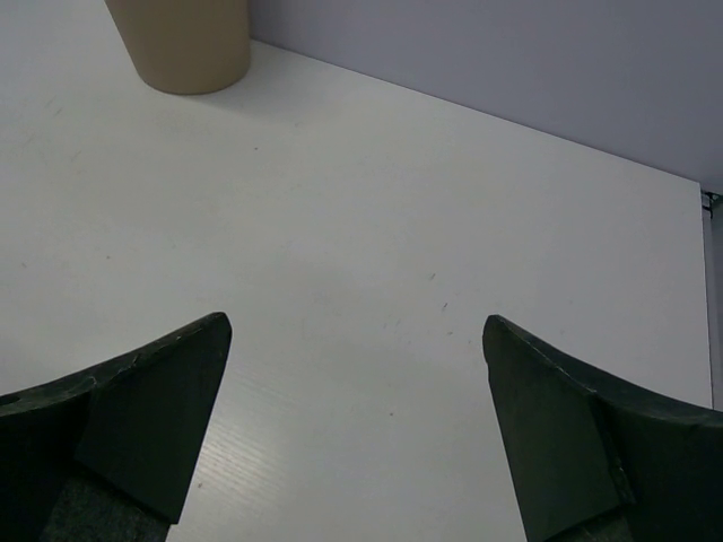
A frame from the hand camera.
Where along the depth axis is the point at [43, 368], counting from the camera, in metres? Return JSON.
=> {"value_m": 0.376}
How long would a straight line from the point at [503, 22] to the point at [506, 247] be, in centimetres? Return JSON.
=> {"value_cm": 27.6}
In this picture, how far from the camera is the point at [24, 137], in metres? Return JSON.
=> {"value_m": 0.518}
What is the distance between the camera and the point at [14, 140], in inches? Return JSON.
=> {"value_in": 20.2}
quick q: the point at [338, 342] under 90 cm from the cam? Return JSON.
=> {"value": true}
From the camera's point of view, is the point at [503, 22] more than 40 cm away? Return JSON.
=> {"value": true}
